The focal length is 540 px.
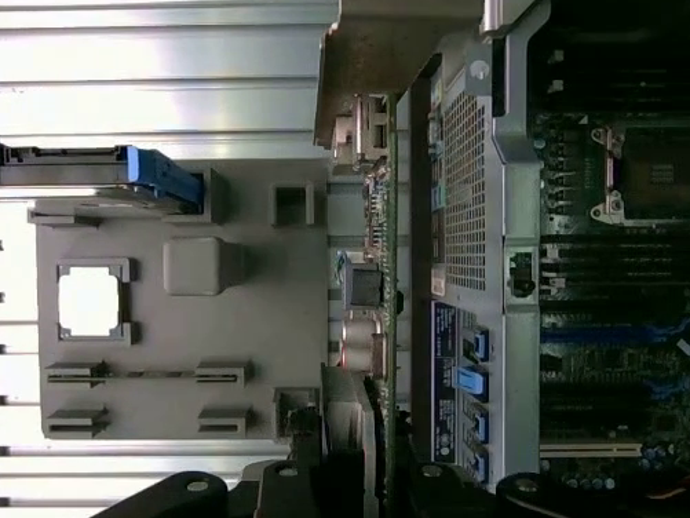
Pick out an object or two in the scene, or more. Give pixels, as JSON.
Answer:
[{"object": "gpu", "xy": [384, 267]}]

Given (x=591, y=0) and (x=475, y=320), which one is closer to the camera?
(x=475, y=320)

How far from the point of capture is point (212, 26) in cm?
40.6

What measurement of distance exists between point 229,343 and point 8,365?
0.175 meters

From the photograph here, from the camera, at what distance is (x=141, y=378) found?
1.240 ft

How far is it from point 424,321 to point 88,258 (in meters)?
0.249

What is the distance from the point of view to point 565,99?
39.4cm

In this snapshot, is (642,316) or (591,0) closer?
(591,0)

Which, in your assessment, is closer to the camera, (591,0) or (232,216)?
(591,0)

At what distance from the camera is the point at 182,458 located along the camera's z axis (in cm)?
40.8

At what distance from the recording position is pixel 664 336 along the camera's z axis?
1.309 feet

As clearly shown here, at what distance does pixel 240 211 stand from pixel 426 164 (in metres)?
0.140

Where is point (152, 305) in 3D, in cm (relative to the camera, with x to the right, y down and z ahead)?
(-14.5, 3.5, 39.9)

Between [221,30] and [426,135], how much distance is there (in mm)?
173

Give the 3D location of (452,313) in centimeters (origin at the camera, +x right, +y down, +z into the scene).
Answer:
(7.8, 4.0, 39.8)

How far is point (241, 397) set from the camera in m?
0.402

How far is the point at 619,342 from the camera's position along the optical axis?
1.311 feet

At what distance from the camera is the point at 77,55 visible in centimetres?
40.3
